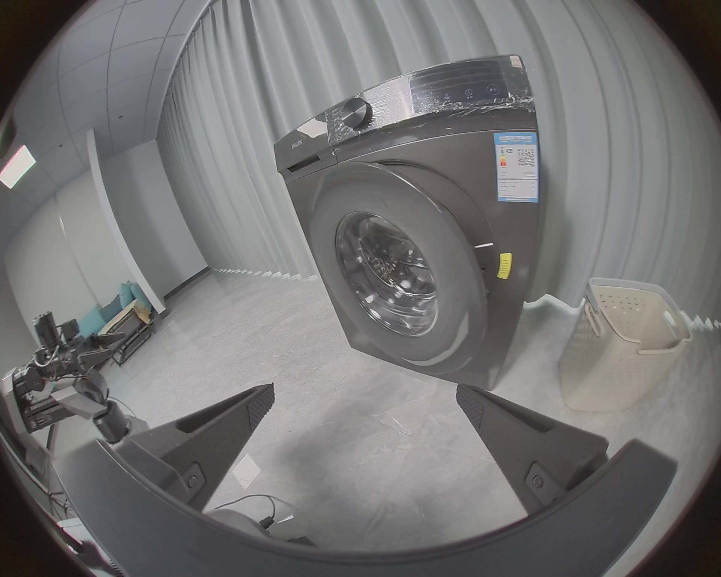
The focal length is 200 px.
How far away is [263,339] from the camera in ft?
3.619

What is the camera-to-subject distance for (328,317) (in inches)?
44.34

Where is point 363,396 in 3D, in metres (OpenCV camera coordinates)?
(0.005, 0.404, 0.671)

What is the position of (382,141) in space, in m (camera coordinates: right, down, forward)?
(0.038, -0.268, 0.306)

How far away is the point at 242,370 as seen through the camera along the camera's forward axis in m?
0.912

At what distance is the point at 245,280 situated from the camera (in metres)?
2.094

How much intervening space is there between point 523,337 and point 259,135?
6.145 feet

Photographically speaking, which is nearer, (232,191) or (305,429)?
(305,429)

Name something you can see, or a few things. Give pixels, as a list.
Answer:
- machine (421,248)

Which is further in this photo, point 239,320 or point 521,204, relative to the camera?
point 239,320

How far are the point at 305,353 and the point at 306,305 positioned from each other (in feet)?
1.446

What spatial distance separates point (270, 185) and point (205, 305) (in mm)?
1566

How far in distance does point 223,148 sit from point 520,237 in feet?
6.658

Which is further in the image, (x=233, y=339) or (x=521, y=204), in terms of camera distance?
(x=233, y=339)

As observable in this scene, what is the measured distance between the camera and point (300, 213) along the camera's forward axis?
0.542 meters

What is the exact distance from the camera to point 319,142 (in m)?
0.364

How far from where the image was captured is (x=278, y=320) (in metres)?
1.233

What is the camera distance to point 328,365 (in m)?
0.832
